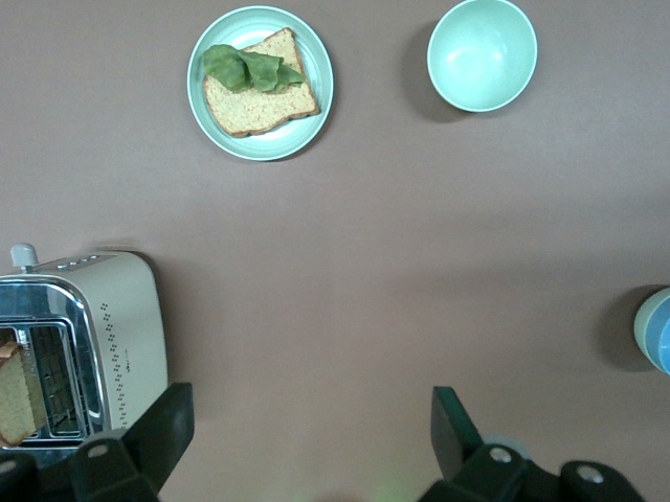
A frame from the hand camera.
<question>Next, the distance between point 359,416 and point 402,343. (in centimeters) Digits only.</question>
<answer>14.4</answer>
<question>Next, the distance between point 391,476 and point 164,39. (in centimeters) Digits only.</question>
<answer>76.1</answer>
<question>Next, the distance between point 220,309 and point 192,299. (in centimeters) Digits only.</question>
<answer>4.7</answer>
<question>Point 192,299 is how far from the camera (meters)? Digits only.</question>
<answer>0.634</answer>
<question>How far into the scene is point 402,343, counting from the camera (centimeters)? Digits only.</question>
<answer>63.4</answer>
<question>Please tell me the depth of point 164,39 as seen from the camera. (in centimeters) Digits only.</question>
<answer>56.4</answer>
